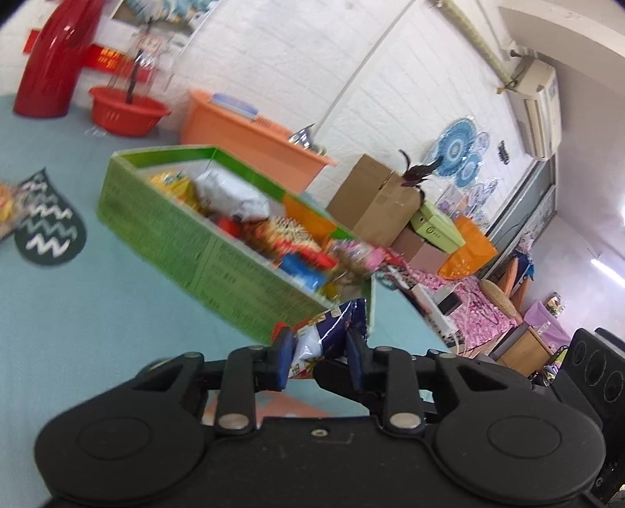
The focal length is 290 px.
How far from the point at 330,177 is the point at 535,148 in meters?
1.456

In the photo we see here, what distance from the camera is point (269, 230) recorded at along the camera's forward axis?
10.45 inches

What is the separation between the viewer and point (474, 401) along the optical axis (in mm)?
61

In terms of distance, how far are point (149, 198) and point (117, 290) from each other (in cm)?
7.9

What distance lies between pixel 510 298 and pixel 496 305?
4.951 ft

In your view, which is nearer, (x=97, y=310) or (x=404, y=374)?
(x=404, y=374)

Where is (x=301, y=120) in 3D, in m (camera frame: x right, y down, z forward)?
(-0.052, -0.406, 0.731)

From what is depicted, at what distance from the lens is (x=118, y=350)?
0.152 meters

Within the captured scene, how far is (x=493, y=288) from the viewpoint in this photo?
1766mm

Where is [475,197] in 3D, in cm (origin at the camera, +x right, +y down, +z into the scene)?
(92.4, -41.9, 152.1)

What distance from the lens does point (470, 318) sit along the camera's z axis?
1061 mm

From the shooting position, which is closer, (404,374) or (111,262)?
(404,374)

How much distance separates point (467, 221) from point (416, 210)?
17.12 inches

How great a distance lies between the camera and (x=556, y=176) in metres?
1.977

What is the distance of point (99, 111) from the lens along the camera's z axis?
0.340 m

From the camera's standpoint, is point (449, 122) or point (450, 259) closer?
point (449, 122)

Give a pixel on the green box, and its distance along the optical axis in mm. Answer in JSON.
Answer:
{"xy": [156, 227], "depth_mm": 213}

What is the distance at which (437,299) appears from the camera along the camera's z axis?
82.7cm
